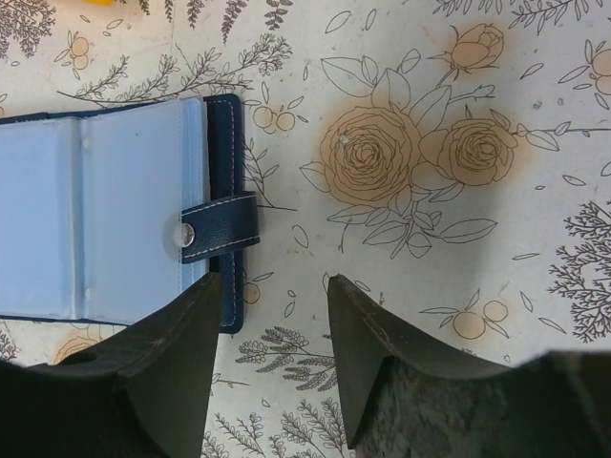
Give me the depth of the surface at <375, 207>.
roughly 0.171 metres
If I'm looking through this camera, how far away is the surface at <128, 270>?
roughly 0.174 metres
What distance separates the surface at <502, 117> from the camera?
roughly 0.163 metres
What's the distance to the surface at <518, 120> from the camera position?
roughly 0.161 metres
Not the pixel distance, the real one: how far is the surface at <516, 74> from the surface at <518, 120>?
roughly 0.017 metres
